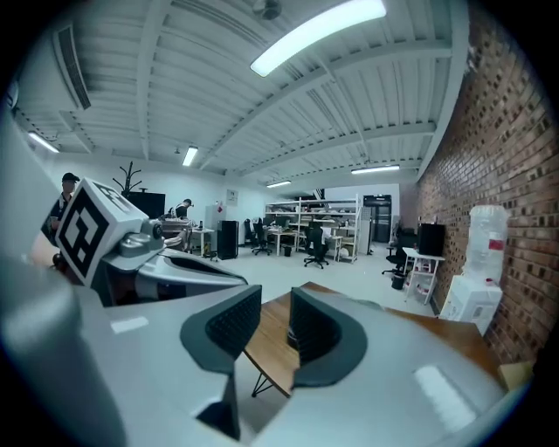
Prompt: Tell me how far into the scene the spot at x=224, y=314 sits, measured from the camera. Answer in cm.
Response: 6.6

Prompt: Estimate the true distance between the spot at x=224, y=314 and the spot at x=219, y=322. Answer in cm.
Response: 0.6

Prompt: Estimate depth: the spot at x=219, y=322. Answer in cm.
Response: 6.2

